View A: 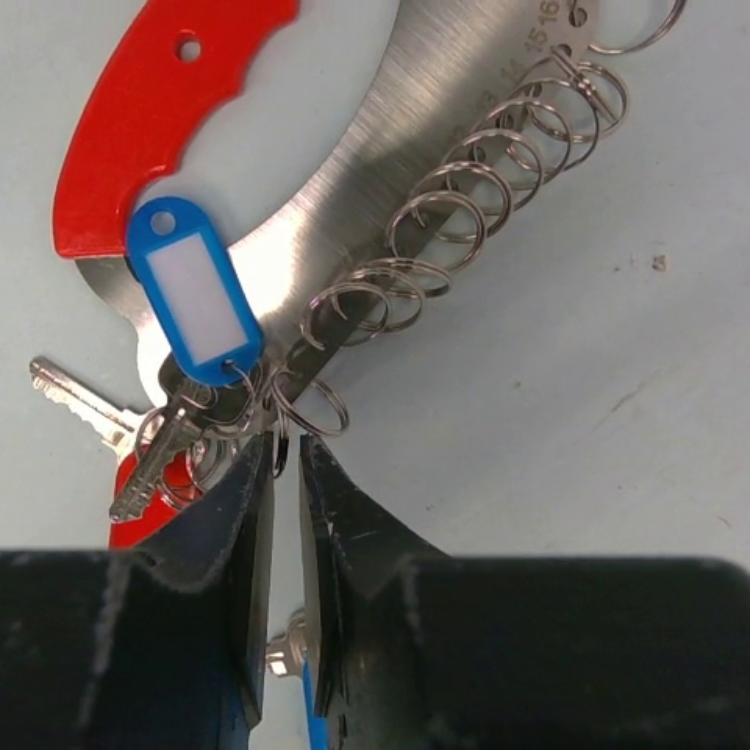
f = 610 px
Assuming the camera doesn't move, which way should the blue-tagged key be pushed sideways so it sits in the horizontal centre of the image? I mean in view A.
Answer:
Right
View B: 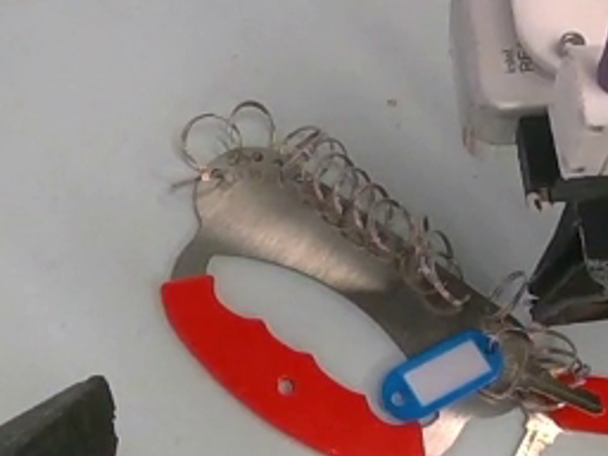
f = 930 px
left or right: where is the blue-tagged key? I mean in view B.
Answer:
Right
